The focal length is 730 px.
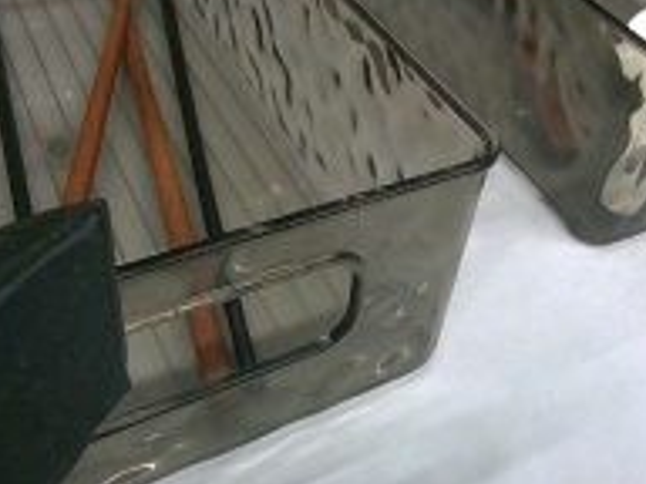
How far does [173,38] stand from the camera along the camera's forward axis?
307 mm

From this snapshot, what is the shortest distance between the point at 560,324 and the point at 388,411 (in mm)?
63

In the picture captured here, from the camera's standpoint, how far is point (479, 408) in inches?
7.84

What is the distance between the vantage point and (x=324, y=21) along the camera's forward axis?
216 millimetres

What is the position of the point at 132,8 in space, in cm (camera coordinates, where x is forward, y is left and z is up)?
(32.8, 8.2, 10.3)

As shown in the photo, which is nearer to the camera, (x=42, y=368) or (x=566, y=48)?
(x=42, y=368)

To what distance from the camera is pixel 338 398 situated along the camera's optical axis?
0.638 ft

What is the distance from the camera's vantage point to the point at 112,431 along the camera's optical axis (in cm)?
15.8

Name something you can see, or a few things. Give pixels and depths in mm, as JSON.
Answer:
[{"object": "chopstick bin", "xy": [254, 136], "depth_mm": 272}]

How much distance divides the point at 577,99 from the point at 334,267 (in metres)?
0.119

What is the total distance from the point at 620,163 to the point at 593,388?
7.0cm

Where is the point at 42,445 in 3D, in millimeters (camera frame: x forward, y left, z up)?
(72, 25, -19)

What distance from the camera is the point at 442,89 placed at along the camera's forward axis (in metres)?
0.171

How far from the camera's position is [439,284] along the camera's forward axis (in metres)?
0.177

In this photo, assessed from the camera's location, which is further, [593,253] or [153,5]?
[153,5]

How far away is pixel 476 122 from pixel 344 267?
0.147 ft

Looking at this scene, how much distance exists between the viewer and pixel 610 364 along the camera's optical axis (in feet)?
0.691
